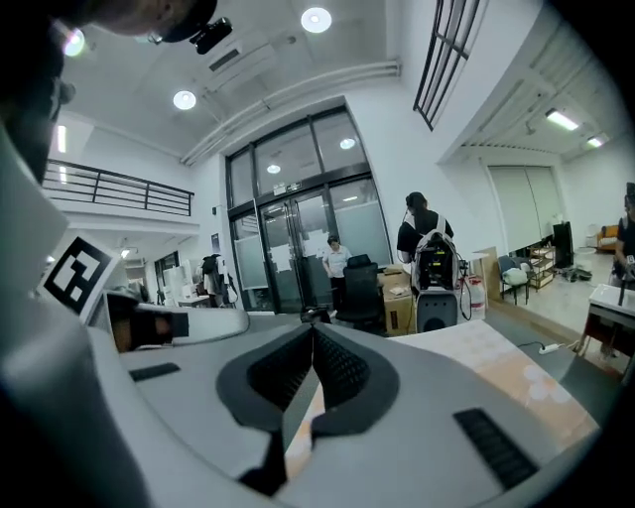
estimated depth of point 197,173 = 3.36m
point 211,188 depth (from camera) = 3.18m
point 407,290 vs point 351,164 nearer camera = point 407,290
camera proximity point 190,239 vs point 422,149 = point 422,149
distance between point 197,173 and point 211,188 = 1.03m
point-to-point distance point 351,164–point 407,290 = 2.30m
